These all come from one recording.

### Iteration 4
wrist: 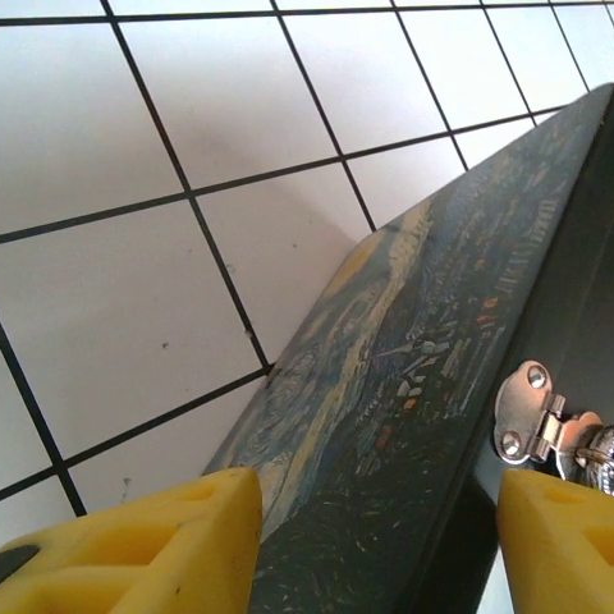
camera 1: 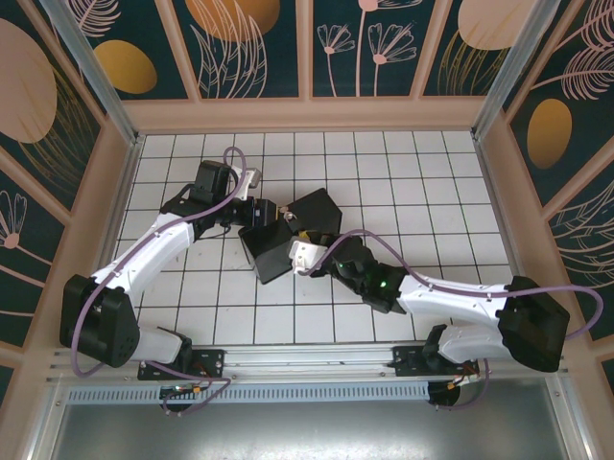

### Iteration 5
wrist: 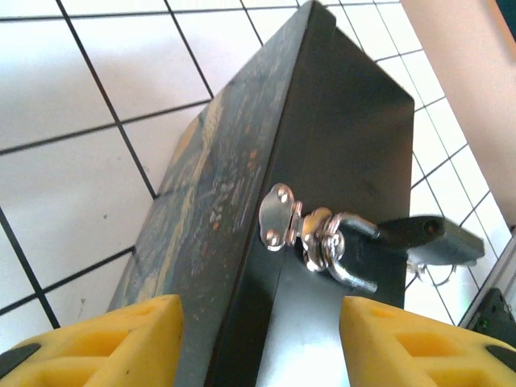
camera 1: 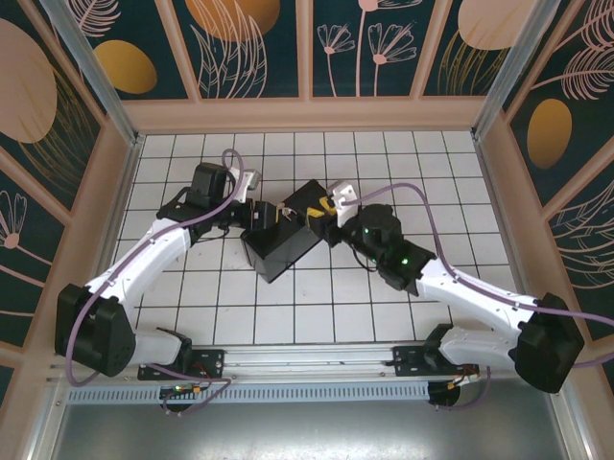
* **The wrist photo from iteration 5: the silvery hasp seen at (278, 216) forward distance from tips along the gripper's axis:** 2.4 cm
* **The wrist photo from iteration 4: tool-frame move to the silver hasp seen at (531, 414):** right by 3.4 cm; up by 0.0 cm; forward by 2.3 cm
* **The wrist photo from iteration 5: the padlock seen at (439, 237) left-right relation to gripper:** right
